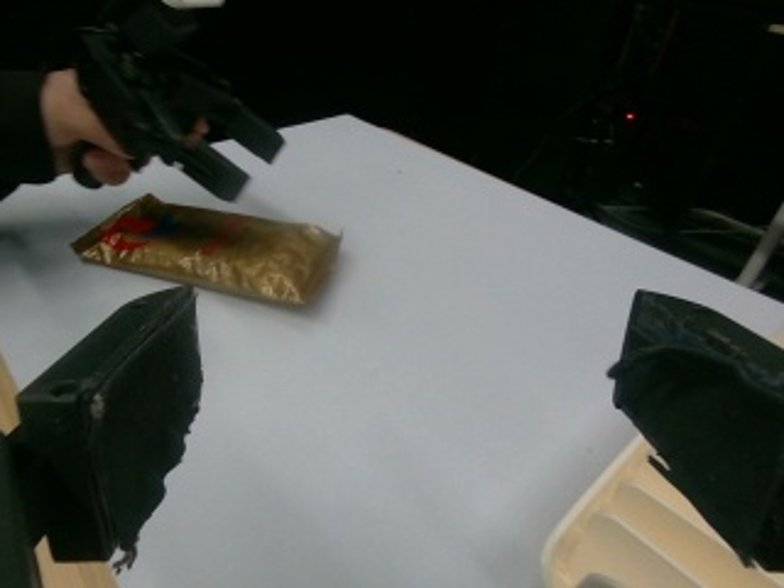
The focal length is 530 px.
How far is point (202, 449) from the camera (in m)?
0.282
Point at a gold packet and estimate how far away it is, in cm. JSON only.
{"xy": [238, 253], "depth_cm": 39.0}
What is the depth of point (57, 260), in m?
0.415
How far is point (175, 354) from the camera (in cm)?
8.2
